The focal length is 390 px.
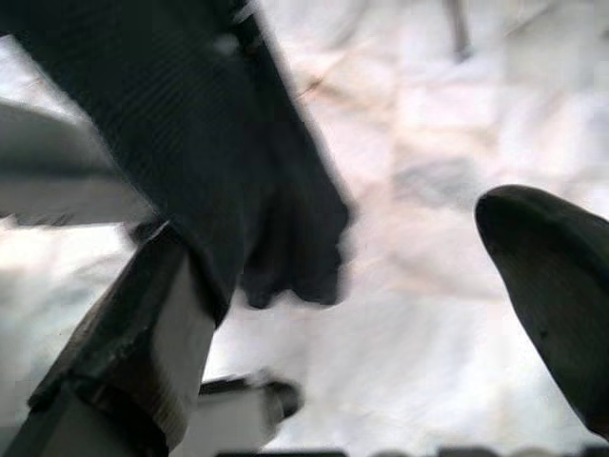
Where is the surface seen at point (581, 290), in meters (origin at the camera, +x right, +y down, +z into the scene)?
(0.049, 0.012, 0.069)

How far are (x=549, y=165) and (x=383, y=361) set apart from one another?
1.896ft

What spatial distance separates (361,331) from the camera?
2.485 ft

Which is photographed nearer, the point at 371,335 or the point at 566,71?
the point at 371,335

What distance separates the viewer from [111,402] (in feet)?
0.20

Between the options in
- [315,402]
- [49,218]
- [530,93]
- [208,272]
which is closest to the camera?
[208,272]

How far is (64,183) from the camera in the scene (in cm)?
27.1

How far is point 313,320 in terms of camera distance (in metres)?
0.77

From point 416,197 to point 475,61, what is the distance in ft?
1.35

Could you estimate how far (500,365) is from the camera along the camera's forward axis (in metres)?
0.72

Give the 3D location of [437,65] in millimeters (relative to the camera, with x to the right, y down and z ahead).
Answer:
(330, -399, 968)

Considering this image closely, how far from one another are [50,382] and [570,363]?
9.4cm

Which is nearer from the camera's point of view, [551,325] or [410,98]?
[551,325]

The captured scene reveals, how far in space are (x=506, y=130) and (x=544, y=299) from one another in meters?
0.95

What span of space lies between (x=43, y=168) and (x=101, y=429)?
0.825ft

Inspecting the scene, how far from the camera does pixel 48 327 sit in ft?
2.81

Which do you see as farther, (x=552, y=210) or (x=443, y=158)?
(x=443, y=158)

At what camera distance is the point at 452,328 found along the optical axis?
74.4 cm

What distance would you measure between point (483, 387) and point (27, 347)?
37.70 inches

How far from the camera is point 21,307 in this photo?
873mm

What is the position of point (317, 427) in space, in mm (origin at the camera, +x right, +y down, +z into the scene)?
(20, 374, 704)

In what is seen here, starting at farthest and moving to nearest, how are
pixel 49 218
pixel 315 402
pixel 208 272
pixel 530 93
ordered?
1. pixel 530 93
2. pixel 315 402
3. pixel 49 218
4. pixel 208 272

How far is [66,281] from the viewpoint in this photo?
2.906 ft
